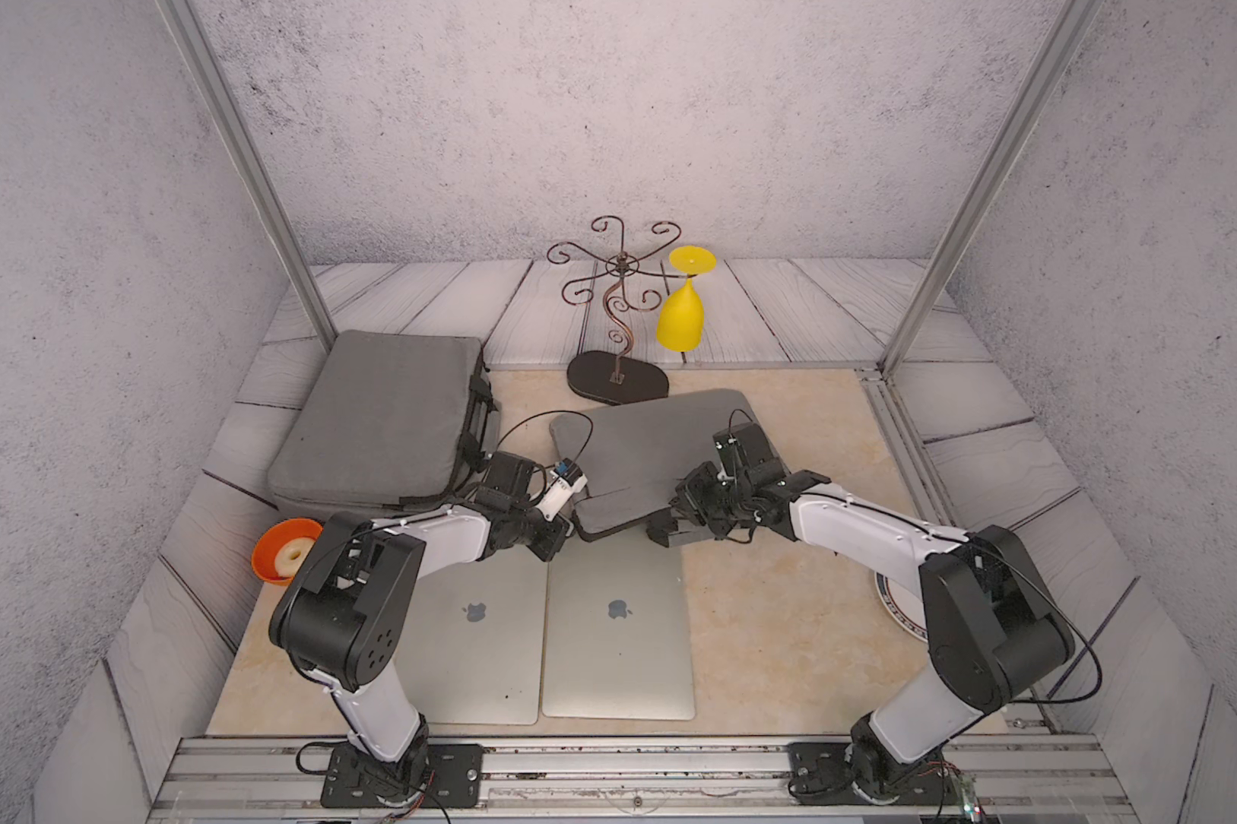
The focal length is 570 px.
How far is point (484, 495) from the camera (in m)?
0.776
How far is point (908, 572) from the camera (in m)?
0.511
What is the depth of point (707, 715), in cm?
79.9
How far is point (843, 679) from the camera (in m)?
0.827
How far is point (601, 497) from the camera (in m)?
0.943
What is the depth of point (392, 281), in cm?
111.6
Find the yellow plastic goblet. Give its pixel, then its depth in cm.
(680, 311), 97.9 cm
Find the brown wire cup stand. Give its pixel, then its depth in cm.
(618, 375), 118.0 cm
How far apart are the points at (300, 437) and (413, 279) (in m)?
0.358
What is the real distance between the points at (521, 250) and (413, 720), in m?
0.776
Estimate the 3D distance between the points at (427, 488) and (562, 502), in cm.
24.2
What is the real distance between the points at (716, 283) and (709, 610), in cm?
60.9
